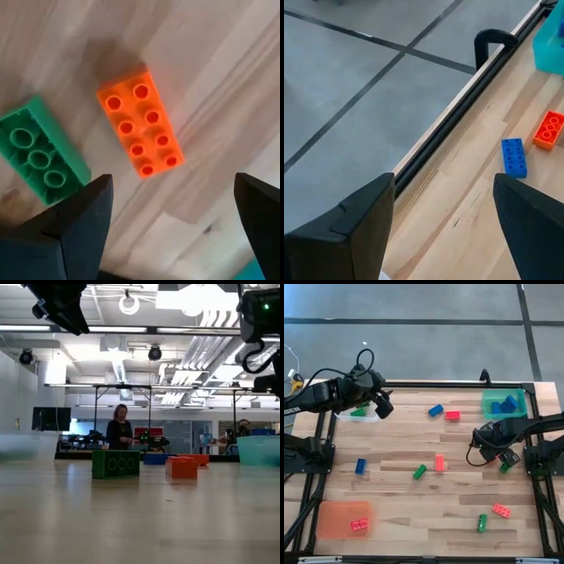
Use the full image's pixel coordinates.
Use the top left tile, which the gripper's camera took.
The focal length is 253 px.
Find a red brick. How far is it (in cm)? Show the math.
Pixel: (141, 123)
Edge pixels: (116, 133), (167, 112)
Apparent size = sqrt((167 - 116)**2 + (133 - 112)**2) = 55 px
Real size ~ 3.0 cm
Depth = focal length * real size / apparent size = 253 * 3.0 / 55 = 13.8 cm
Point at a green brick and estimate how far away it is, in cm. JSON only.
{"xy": [36, 152], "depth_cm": 15.0}
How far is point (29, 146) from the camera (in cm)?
14.3
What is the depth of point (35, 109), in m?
0.143
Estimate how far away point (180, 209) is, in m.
0.219
